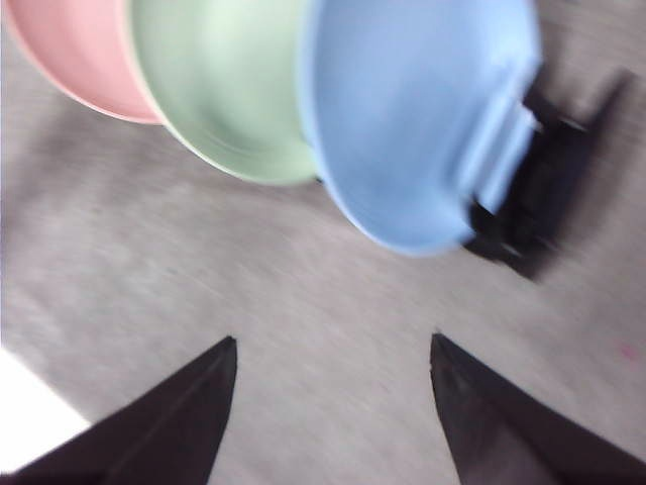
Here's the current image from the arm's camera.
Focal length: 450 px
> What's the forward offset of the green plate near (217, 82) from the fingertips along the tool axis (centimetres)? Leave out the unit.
24.8
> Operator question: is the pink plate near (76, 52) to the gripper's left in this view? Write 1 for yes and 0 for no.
1
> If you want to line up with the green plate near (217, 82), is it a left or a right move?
left
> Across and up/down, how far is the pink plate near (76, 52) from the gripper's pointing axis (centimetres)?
21.1 to the left, 8.1 up
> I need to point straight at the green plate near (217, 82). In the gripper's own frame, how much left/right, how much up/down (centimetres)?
8.3 to the left, 6.0 up
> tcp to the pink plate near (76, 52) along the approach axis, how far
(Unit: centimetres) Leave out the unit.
30.5
